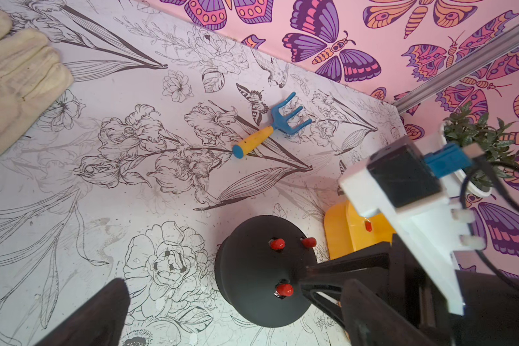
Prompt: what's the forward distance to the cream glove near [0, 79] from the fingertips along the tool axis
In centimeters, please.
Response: 22.1 centimeters

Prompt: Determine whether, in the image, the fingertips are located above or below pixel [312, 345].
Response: above

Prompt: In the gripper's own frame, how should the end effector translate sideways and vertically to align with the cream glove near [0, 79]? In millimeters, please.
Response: left by 287 millimeters; up by 58 millimeters

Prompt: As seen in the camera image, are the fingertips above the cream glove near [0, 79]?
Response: no

